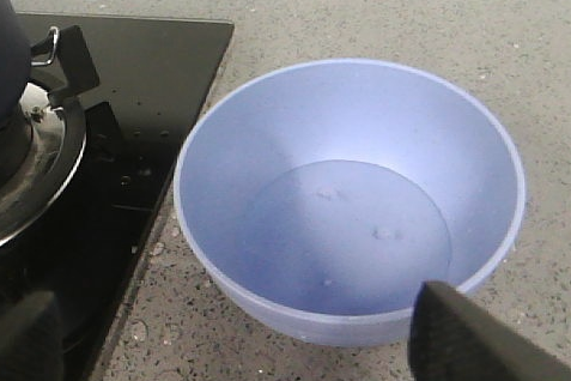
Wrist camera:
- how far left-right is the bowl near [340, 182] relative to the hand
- 5.9 cm right
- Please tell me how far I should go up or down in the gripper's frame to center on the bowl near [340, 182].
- 5.1 cm down
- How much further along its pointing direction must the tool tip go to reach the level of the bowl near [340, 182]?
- 20.6 cm
